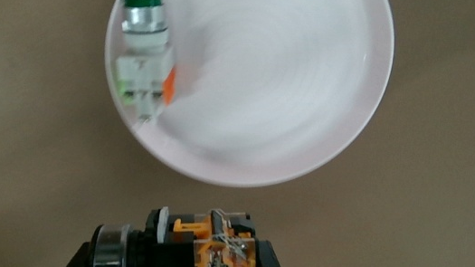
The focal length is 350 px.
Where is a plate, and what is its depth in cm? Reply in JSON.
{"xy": [279, 13], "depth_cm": 22.6}
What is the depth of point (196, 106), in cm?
26.2
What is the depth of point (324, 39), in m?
0.231
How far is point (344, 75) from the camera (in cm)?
23.9
